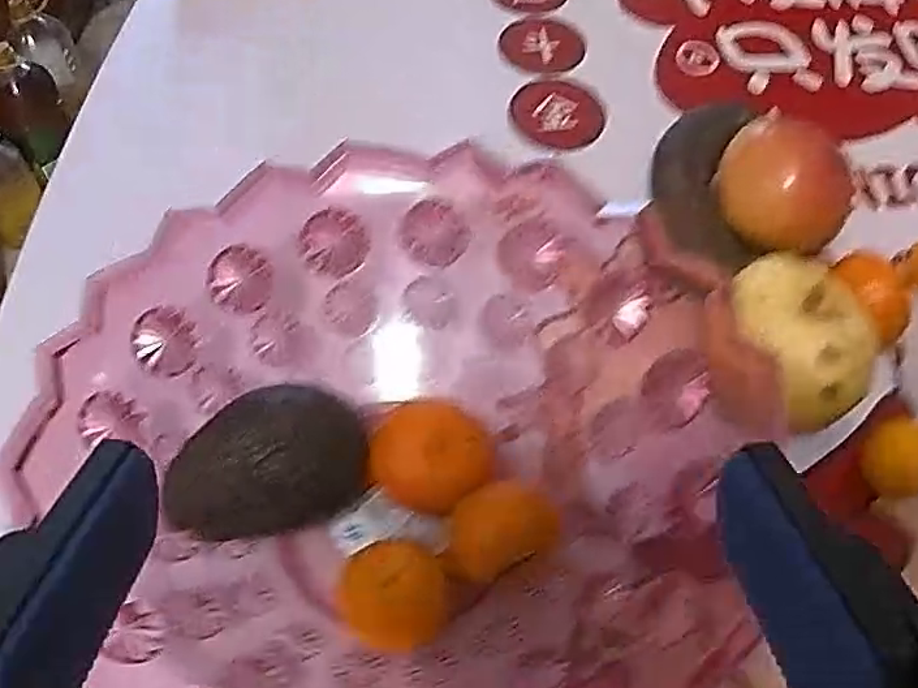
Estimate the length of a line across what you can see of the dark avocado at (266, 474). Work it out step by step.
Physical size ≈ 5.7 cm
Opposite edges: (262, 385), (269, 538)
Size in the image = √((269 - 262)² + (538 - 385)²) = 153 px
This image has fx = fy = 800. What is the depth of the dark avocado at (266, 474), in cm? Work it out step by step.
Distance from the camera = focal length · physical size / size in the image = 800 · 5.7 / 153 = 29.8 cm
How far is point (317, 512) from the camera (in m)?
0.280
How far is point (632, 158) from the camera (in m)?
0.426
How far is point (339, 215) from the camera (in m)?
0.347
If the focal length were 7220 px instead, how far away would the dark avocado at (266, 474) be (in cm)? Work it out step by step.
Distance from the camera = focal length · physical size / size in the image = 7220 · 5.7 / 153 = 269.0 cm
